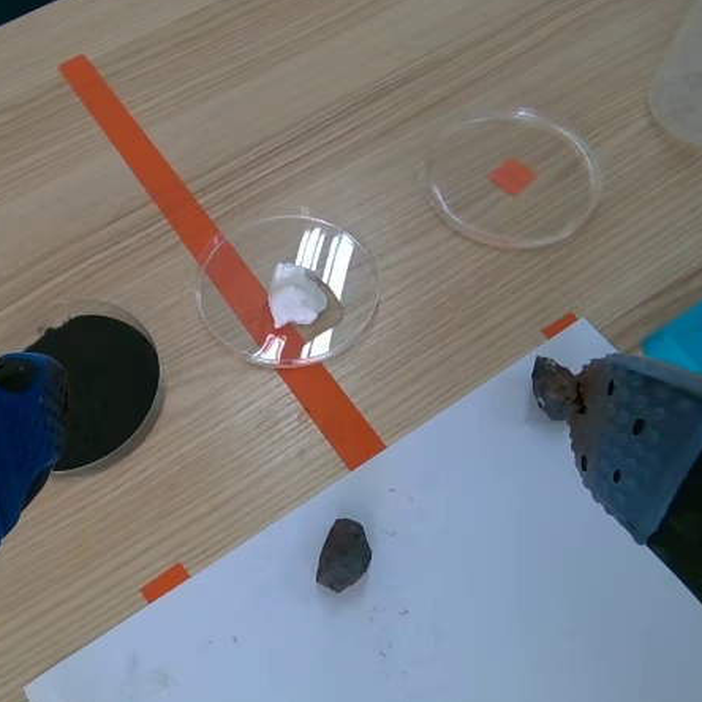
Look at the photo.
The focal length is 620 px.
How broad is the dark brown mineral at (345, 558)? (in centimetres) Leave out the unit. 1.9
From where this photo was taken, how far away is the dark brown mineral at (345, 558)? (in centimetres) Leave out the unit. 23.6
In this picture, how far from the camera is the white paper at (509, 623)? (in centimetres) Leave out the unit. 24.0
